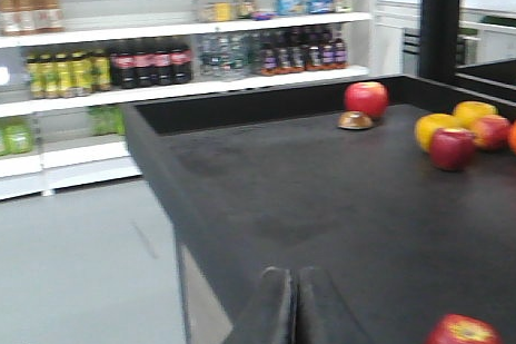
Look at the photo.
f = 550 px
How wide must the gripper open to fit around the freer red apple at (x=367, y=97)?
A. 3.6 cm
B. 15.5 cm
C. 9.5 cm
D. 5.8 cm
C.
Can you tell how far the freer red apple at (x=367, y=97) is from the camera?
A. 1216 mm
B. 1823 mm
A.
